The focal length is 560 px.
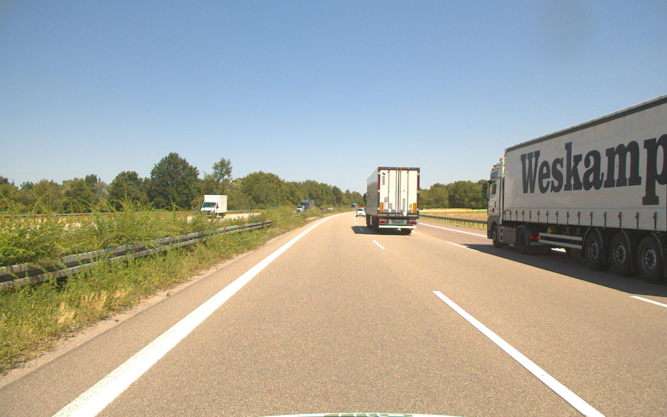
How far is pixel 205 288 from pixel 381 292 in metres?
3.28

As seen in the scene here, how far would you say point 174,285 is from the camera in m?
11.0

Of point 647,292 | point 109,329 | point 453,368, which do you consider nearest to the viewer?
point 453,368

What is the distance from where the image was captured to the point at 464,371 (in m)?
5.37

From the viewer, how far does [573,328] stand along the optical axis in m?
7.42

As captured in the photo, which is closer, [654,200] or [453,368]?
[453,368]

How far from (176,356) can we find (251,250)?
14.3m

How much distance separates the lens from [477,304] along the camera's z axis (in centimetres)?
923

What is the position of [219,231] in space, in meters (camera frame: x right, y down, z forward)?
(-3.96, 0.85, 18.58)

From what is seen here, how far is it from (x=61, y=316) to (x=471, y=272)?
989cm

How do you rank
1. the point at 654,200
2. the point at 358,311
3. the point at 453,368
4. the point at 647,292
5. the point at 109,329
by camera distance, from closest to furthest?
the point at 453,368
the point at 109,329
the point at 358,311
the point at 647,292
the point at 654,200

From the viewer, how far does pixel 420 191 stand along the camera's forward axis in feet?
110

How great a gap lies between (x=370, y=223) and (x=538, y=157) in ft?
82.7

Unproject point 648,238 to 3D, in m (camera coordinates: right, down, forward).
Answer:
(7.21, 0.73, 13.07)

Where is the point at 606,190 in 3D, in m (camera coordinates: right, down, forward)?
(7.14, -0.36, 15.00)

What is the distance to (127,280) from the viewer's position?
9491 mm

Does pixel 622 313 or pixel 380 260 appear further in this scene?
pixel 380 260

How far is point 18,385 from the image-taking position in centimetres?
479

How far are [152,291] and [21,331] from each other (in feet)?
12.6

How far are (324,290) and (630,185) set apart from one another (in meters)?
8.36

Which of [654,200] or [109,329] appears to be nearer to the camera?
[109,329]

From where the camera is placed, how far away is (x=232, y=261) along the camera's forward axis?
15.9 meters

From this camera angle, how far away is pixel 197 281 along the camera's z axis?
11615 millimetres
